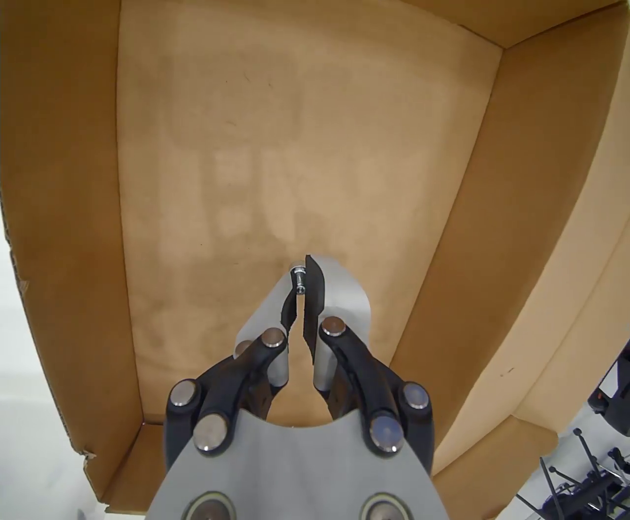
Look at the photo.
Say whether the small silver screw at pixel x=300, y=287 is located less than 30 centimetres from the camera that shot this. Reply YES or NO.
YES
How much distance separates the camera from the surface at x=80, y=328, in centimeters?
10.9 centimetres
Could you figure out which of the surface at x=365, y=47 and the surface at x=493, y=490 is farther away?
The surface at x=493, y=490
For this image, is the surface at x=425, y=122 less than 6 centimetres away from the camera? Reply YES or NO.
NO
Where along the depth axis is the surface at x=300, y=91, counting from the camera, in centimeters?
12.4 centimetres
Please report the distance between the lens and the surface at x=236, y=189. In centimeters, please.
13.8 centimetres
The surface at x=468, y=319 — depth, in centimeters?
14.3 centimetres
